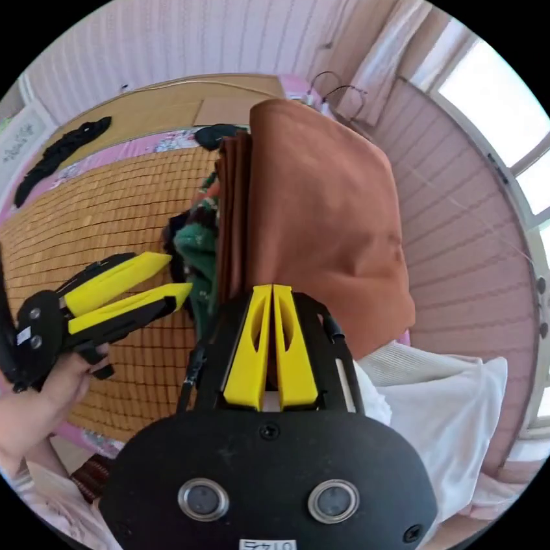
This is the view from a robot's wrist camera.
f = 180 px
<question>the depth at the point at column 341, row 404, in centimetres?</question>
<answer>Maybe 5.2 cm.</answer>
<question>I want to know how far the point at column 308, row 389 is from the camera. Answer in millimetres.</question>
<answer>About 58 mm.</answer>
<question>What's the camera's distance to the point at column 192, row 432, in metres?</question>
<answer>Somewhere near 0.038 m.</answer>
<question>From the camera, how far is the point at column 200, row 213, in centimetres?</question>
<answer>Estimated at 19.2 cm.</answer>
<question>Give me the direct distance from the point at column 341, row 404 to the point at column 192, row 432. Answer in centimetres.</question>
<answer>It's about 5.1 cm.</answer>
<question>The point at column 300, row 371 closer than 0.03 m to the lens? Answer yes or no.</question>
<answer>No.</answer>
